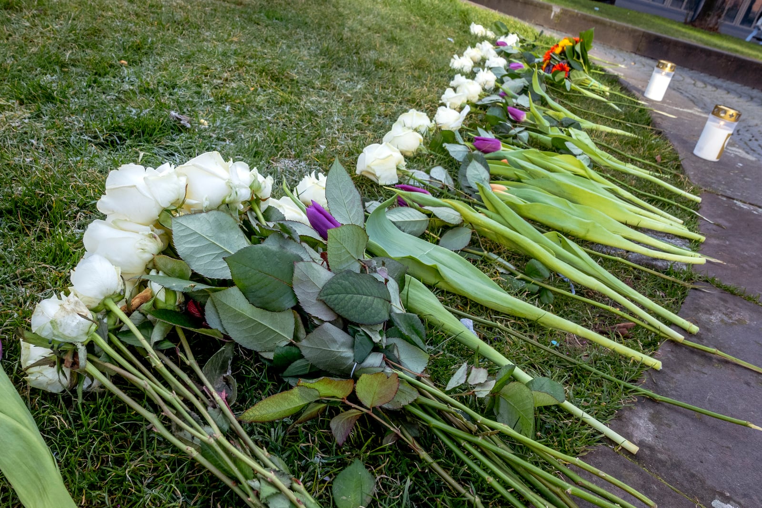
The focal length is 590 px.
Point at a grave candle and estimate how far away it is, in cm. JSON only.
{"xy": [716, 133], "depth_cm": 117.9}
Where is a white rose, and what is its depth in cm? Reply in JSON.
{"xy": [142, 192], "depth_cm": 45.2}
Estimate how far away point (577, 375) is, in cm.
60.4
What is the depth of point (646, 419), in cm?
56.9
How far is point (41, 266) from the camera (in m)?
0.584
